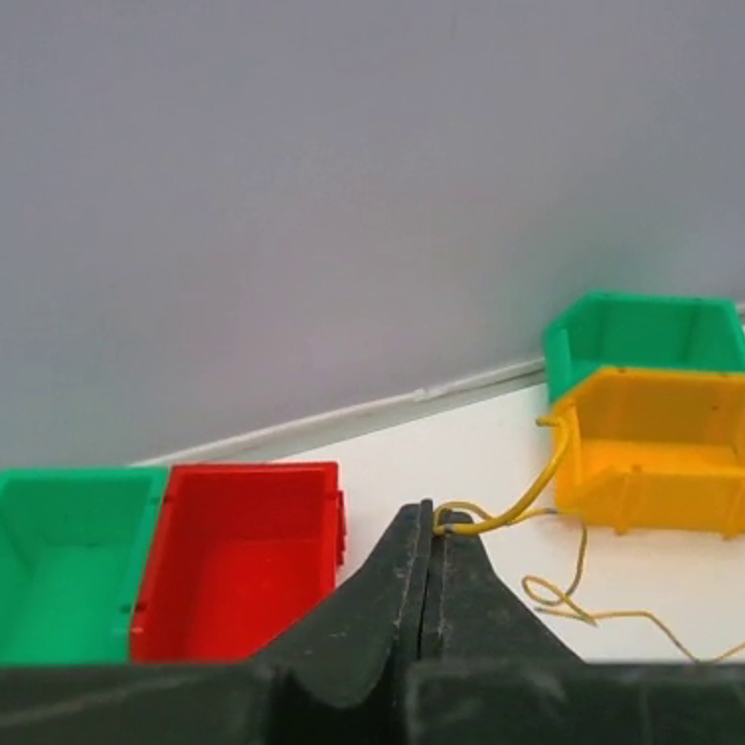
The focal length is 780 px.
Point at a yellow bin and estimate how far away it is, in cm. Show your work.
Position in the image: (670, 447)
Endpoints: (671, 526), (677, 372)
Apparent size = √((677 - 671)² + (526 - 372)²) = 154 px
True size ≈ 13.0 cm
Distance from the camera = focal length · true size / apparent size = 780 · 13.0 / 154 = 65.8 cm
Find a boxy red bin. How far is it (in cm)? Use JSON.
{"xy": [246, 560], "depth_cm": 58.3}
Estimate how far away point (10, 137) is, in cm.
47.0
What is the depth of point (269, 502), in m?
0.572
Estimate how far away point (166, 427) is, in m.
0.660
